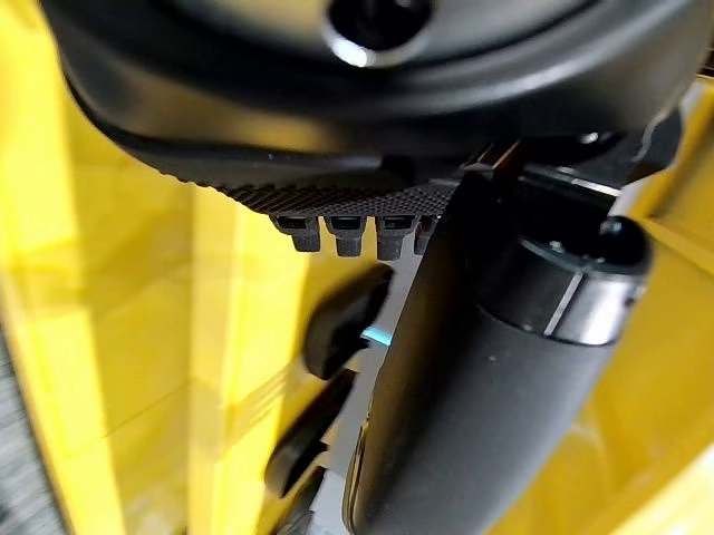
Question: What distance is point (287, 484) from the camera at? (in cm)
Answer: 52.2 cm

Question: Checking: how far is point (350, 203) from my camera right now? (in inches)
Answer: 3.6 in

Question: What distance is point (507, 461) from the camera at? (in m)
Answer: 0.062 m

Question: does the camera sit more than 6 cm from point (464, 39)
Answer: no

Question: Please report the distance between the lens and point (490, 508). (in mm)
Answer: 70 mm

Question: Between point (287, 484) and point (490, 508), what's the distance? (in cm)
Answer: 54.6 cm

